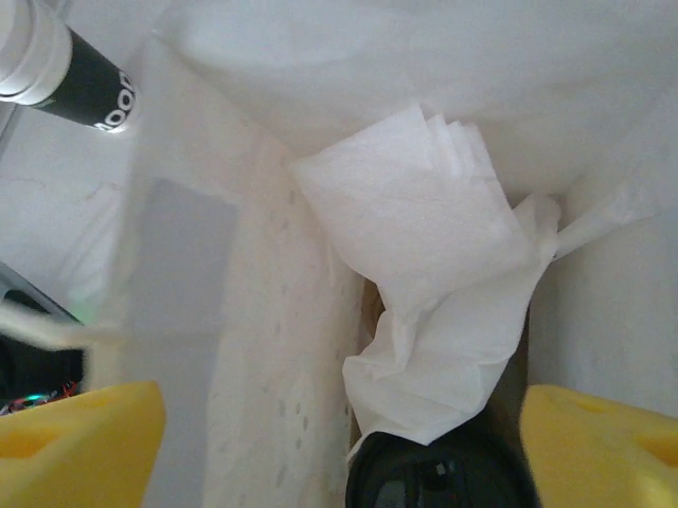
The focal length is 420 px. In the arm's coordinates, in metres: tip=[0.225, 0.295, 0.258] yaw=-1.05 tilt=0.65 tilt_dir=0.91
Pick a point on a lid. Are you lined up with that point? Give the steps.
Lid: at (440, 482)
Going straight down, the gripper lands at: (427, 335)
Offset right in the image ≈ 0.015 m
Offset up in the image ≈ -0.059 m
Image right, in the arm's axes = (cos(yaw), sin(yaw)) = (cos(-1.05), sin(-1.05)) = (0.498, -0.867)
Image up, in the arm's axes = (-sin(yaw), cos(yaw)) = (0.867, 0.498)
Move = offset right * image right + offset up * image up = 0.015 * (0.498, -0.867) + (-0.059) * (0.867, 0.498) = (-0.044, -0.042) m
New position = tip + move = (0.225, 0.295) + (-0.044, -0.042) = (0.181, 0.253) m
Length of the move = sqrt((-0.044)^2 + (-0.042)^2) = 0.061 m
Lined up (within 0.02 m)? 0.061 >= 0.02, so no
